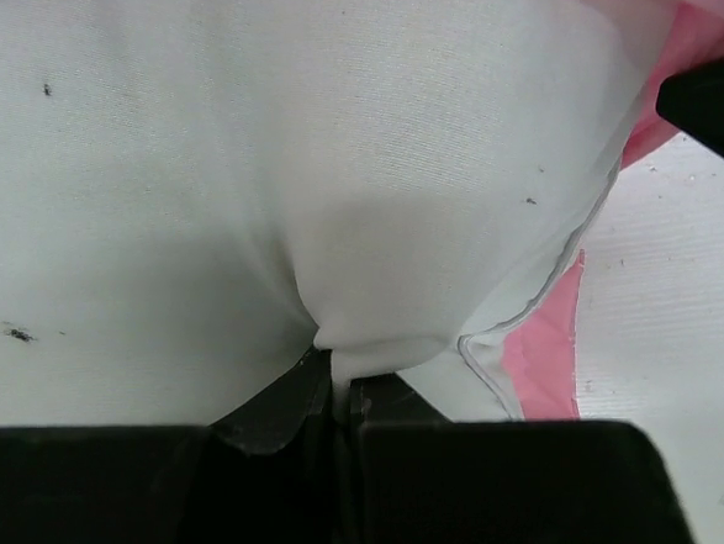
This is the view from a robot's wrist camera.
How distant is the surface at 258,343 from the surface at 40,69?
1. 12.2 cm
2. 23.2 cm
-> 1. 12.2 cm
What's the front-to-back distance from the surface at 160,260 to the surface at 670,383, relative to the camera?
1. 3.9 cm
2. 8.4 cm
3. 38.6 cm
4. 18.0 cm
-> 2. 8.4 cm
How much distance separates the camera from the surface at 538,381?
1. 26.3 cm
2. 57.8 cm
3. 17.7 cm
4. 39.0 cm
-> 1. 26.3 cm
